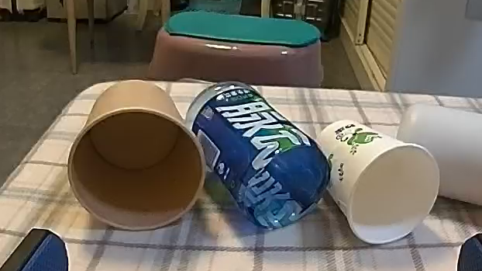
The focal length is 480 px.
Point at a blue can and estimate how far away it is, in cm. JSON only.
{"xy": [272, 168], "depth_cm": 28.9}
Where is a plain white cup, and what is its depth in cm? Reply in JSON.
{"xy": [384, 182], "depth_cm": 29.2}
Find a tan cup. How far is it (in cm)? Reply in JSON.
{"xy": [134, 161], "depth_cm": 36.8}
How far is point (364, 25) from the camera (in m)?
2.103
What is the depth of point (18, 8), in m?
2.565
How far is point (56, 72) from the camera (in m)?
1.893
